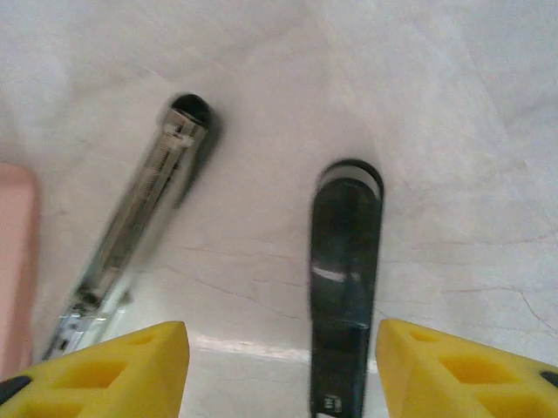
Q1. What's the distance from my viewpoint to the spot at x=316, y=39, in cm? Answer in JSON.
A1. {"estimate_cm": 18}

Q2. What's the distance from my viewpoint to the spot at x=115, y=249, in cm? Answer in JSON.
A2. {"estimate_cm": 20}

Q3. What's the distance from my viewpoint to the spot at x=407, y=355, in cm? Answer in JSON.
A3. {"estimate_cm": 7}

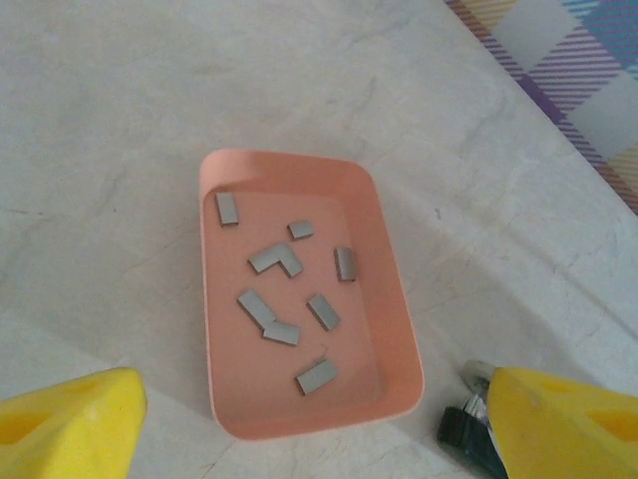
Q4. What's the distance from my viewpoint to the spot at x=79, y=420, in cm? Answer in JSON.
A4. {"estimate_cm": 7}

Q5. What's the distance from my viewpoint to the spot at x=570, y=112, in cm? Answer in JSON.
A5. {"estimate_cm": 58}

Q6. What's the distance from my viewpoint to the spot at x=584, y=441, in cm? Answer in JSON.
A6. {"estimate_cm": 6}

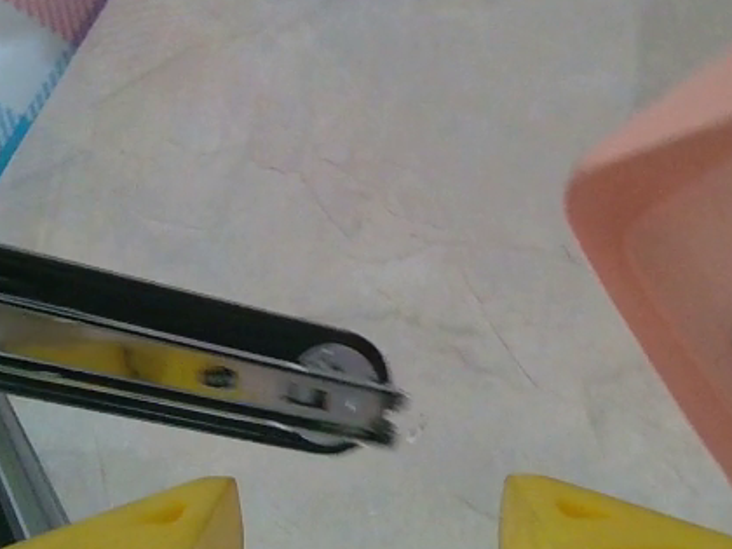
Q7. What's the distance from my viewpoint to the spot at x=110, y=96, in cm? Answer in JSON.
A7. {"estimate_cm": 54}

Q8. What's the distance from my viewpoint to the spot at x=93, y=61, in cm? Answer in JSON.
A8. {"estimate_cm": 59}

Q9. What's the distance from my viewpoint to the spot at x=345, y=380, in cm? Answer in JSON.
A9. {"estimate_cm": 18}

